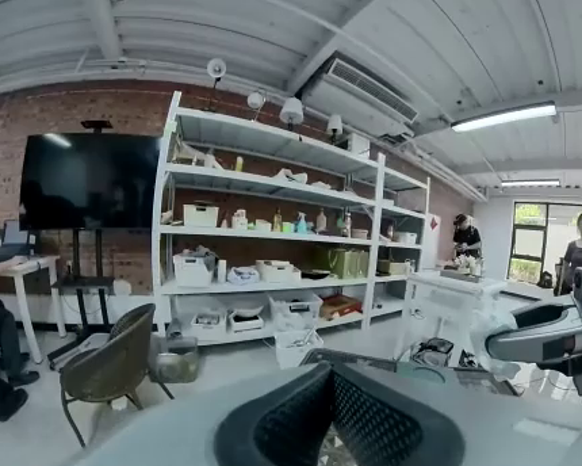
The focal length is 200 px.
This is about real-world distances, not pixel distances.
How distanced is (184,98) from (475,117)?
3.048m

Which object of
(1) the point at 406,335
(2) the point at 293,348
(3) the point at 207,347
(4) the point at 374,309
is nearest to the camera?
(2) the point at 293,348

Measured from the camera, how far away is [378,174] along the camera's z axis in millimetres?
2047

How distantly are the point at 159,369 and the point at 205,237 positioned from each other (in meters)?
1.203

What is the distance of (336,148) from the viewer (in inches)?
72.54

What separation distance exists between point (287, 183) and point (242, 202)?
0.650 m

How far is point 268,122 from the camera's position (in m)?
2.232

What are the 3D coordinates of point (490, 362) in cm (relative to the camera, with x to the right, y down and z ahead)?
(19.6, 12.4, 11.8)

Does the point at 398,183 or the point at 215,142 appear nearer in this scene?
the point at 215,142

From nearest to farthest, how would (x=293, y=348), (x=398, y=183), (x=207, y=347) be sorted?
(x=293, y=348) → (x=207, y=347) → (x=398, y=183)

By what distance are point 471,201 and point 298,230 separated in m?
5.836

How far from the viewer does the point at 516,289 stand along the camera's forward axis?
3.182m

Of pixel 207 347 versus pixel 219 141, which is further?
pixel 219 141

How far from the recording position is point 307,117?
7.915ft

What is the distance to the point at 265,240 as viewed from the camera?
7.208ft

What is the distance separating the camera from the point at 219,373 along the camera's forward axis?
126.9 cm

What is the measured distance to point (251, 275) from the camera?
157.2cm

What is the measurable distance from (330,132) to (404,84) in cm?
111.4

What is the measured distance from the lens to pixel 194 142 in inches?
74.20

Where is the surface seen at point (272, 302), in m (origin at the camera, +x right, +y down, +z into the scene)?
(-0.156, 0.552, 1.582)

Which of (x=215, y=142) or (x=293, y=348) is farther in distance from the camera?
(x=215, y=142)

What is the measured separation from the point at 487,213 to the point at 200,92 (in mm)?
6917

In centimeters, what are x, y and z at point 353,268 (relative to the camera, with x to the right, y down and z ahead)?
(63.3, 35.7, 197.4)
